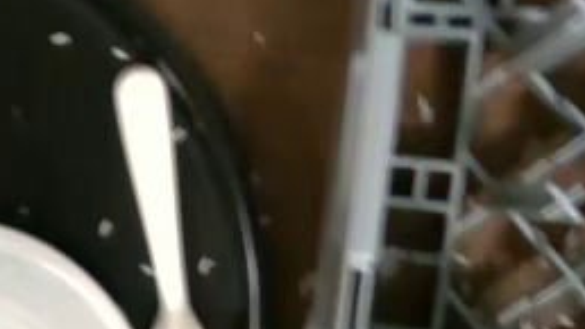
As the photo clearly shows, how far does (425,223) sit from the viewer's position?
307 mm

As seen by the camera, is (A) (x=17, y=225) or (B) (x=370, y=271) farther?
(A) (x=17, y=225)

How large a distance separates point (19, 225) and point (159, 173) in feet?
0.237

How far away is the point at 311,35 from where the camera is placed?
32.1 centimetres

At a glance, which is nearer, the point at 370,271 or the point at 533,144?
the point at 370,271

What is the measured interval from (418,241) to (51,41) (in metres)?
0.180

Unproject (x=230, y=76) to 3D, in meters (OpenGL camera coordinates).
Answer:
(-0.028, 0.038, -0.322)

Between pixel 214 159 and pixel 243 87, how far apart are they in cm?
3.5

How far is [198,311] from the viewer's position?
0.314m

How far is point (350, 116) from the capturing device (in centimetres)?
24.5

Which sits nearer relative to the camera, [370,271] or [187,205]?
[370,271]

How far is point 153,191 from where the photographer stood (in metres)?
0.311

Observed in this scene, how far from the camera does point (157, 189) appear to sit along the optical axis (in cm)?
31.1

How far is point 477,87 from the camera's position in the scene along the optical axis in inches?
11.96

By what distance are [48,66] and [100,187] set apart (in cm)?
5.9

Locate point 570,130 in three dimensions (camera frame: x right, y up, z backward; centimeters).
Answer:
(10.4, 1.2, -30.7)

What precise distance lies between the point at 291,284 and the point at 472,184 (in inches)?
3.28

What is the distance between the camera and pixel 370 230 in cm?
22.0

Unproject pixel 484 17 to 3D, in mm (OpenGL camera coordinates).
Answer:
(71, 56, -302)

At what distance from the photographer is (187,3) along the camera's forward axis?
323 mm

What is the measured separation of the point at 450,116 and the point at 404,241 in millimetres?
53
